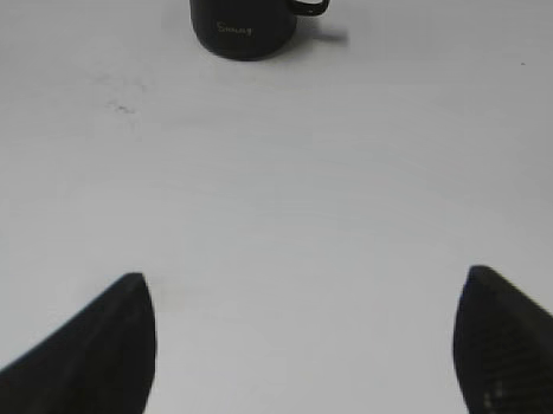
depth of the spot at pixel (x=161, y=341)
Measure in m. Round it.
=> Estimated at 0.34 meters.
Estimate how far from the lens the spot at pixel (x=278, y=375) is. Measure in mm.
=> Around 322 millimeters.
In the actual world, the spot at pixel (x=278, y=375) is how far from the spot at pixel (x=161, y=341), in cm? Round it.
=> They're about 7 centimeters apart.
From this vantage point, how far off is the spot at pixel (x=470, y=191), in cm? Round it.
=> Somewhere near 39 centimeters.
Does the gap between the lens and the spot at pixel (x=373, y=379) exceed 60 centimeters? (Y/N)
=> N
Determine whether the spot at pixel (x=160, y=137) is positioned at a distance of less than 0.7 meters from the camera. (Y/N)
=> Y
